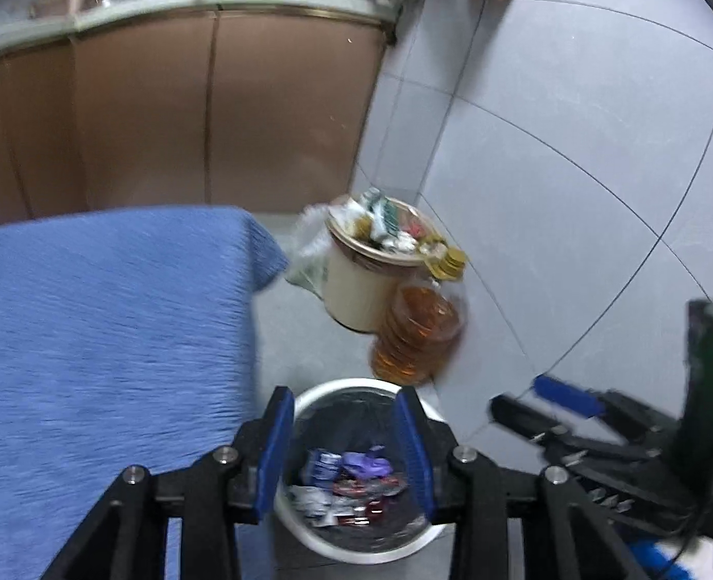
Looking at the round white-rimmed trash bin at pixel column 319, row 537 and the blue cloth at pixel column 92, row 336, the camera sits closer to the blue cloth.
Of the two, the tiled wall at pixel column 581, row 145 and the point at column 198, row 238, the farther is the tiled wall at pixel column 581, row 145.
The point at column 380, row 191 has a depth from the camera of 30.6 inches.
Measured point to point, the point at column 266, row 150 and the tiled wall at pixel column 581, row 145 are 31.2 inches apart.
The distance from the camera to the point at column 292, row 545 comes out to 16.7 inches.
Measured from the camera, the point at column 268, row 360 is 27.9 inches away.
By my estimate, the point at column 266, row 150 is 32.9 inches from the camera.
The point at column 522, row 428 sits 5.5 inches from the camera.
